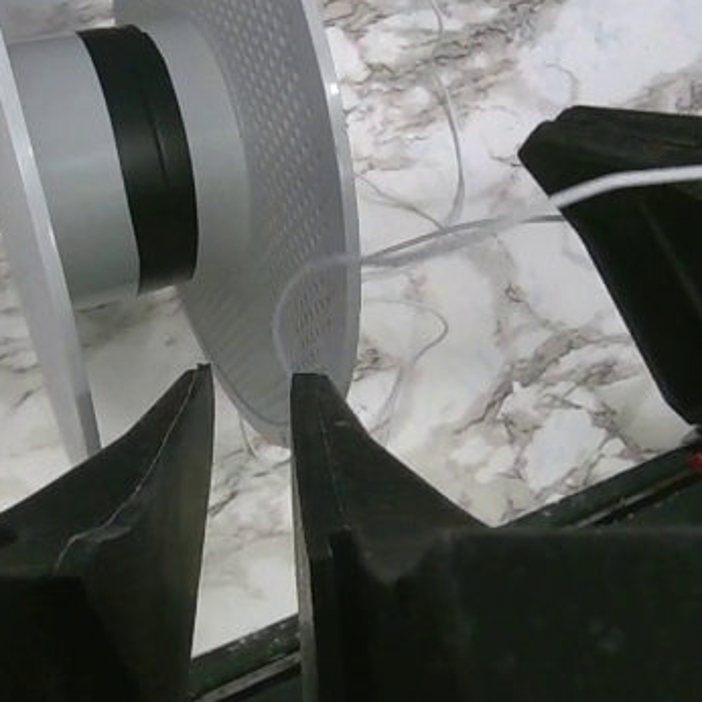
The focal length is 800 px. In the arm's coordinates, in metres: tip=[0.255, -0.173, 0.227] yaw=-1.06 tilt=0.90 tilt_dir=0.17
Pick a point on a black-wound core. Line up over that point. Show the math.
Black-wound core: at (130, 65)
Spot straight below the gripper: (86, 319)
Offset right in the picture ≈ -0.008 m (measured parallel to the ground, though from here the point appears right of the landing spot)
Offset up in the picture ≈ 0.078 m
Picture right, in the arm's axes = (cos(yaw), sin(yaw)) = (cos(-1.06), sin(-1.06)) = (0.489, -0.872)
Picture up, in the arm's axes = (-sin(yaw), cos(yaw)) = (0.872, 0.489)
Move = offset right × picture right + offset up × picture up = -0.008 × (0.489, -0.872) + 0.078 × (0.872, 0.489) = (0.064, 0.045) m
New position = tip + move = (0.255, -0.173) + (0.064, 0.045) = (0.319, -0.128) m
Length of the move = √(0.064² + 0.045²) = 0.078 m
Lined up to begin with (within 0.02 m)? 0.078 ≥ 0.02, so no
